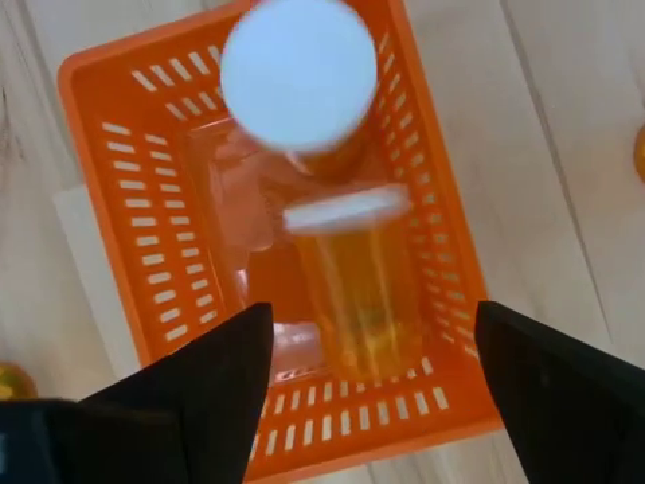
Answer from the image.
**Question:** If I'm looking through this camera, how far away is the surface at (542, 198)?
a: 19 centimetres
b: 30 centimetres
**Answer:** a

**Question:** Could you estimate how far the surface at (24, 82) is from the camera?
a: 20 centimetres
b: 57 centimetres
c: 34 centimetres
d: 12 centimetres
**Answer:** a

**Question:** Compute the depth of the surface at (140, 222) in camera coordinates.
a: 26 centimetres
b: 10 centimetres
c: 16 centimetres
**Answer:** c

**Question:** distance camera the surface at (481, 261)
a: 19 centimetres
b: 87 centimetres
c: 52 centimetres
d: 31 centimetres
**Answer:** a

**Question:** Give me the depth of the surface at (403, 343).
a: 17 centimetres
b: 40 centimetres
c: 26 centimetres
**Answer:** a

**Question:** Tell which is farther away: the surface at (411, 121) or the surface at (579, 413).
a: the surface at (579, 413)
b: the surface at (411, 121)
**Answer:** b

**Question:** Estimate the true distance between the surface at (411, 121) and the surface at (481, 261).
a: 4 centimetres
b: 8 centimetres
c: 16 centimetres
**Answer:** b

